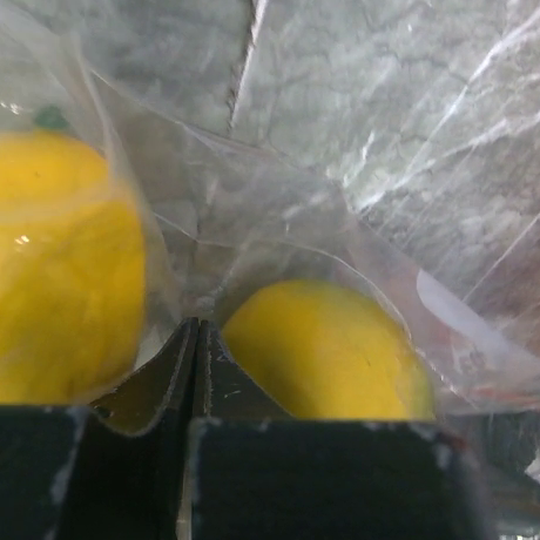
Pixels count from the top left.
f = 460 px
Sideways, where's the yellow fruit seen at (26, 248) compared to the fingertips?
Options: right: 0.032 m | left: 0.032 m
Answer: left: 0.032 m
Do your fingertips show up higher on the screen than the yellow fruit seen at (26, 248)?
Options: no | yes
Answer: no
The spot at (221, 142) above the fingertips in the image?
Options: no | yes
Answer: yes
